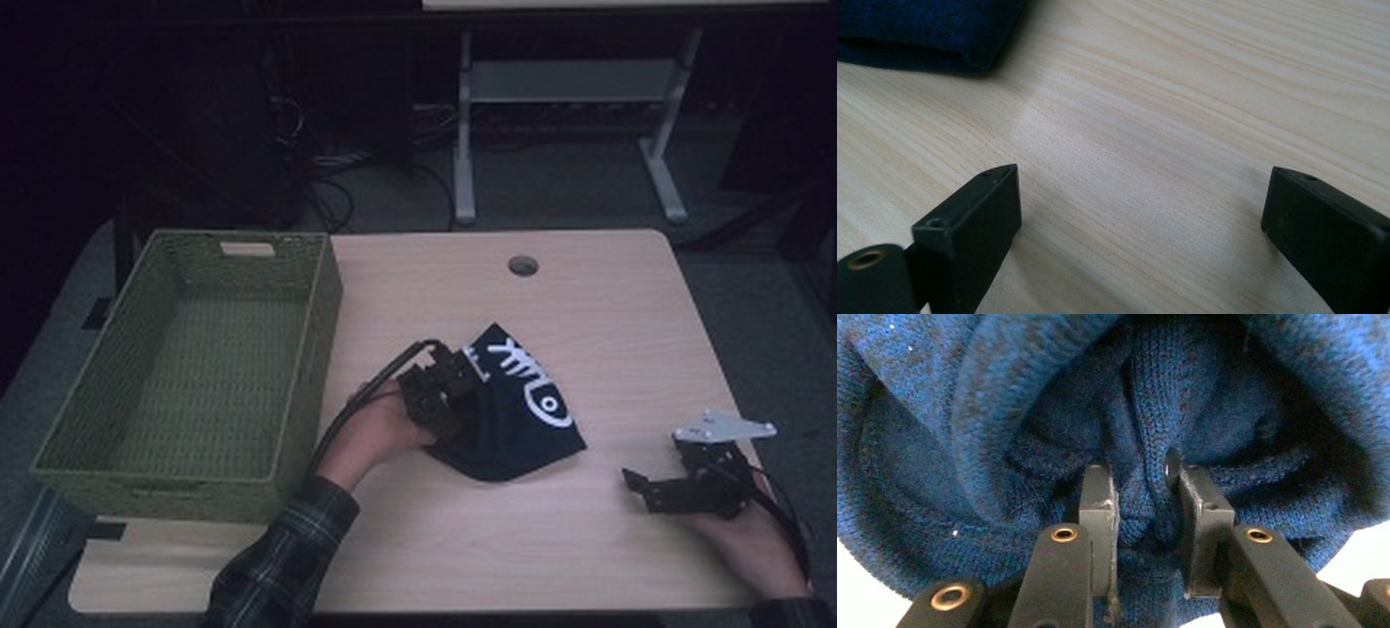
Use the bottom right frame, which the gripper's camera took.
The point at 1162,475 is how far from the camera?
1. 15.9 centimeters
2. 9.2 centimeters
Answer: 2
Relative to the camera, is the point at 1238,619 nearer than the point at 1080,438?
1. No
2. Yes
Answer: 2
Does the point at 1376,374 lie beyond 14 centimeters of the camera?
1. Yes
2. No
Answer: 2
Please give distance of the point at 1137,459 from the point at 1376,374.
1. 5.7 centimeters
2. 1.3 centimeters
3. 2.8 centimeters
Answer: 1
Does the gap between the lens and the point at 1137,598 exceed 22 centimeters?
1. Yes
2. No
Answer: 2
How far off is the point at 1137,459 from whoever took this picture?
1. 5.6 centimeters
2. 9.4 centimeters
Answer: 2
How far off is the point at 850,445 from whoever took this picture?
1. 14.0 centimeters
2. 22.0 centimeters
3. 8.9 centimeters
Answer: 3
